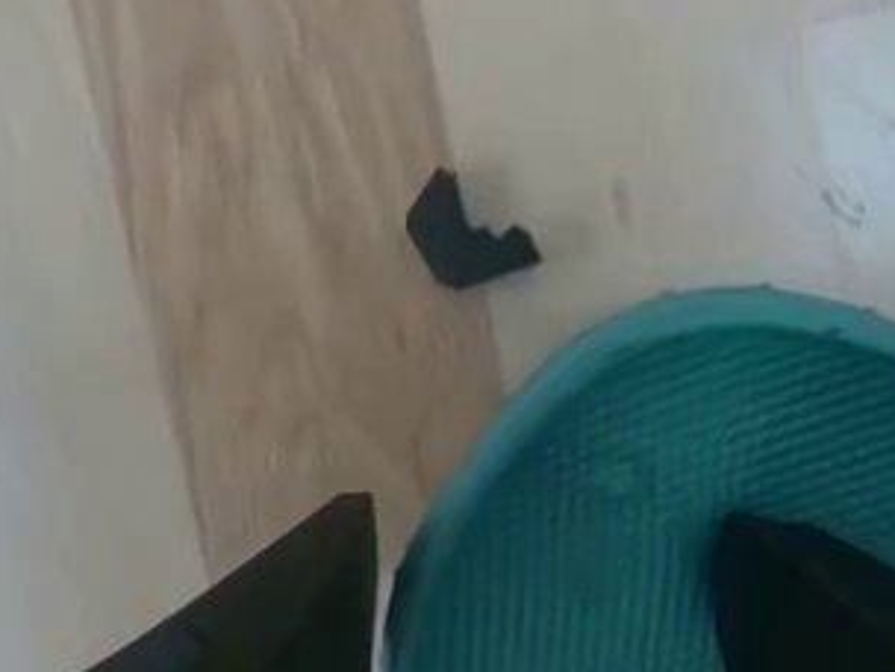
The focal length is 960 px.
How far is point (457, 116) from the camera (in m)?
0.100
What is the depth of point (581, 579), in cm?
10.4
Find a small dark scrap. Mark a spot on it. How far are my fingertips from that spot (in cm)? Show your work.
Where the fingertips would meet: pixel (545, 525), depth: about 10.9 cm
Small dark scrap: pixel (469, 254), depth: about 10.1 cm
Forward = object depth - fingertip depth = 10.1 - 10.9 = -0.8 cm
Right of the fingertips: about -0.9 cm
Down from the fingertips: about -3.0 cm
Total distance = sqrt(forward^2 + right^2 + down^2) = sqrt((-0.8)^2 + (-0.9)^2 + (-3.0)^2) = 3.2 cm
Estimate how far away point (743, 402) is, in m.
0.099
